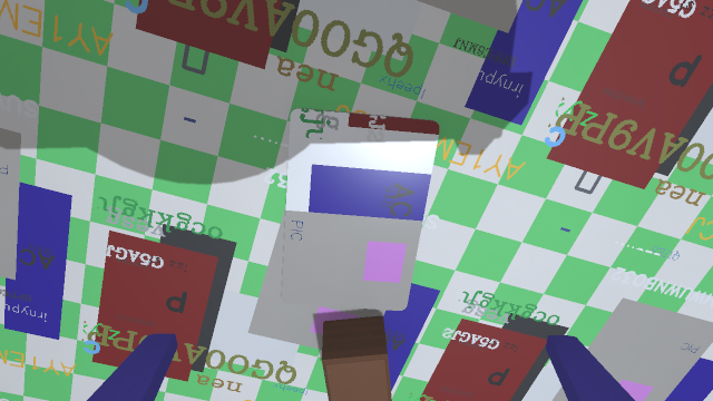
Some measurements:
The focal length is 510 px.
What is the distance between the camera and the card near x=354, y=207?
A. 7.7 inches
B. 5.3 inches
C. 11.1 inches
A

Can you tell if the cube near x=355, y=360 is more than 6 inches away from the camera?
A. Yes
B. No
A

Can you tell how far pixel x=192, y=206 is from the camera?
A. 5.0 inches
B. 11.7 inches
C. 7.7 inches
C

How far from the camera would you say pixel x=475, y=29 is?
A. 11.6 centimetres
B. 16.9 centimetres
B

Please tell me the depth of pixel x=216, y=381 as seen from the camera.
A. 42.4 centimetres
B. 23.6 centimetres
B

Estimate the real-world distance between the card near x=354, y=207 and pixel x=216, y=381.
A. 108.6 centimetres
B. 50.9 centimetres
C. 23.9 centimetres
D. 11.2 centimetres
D

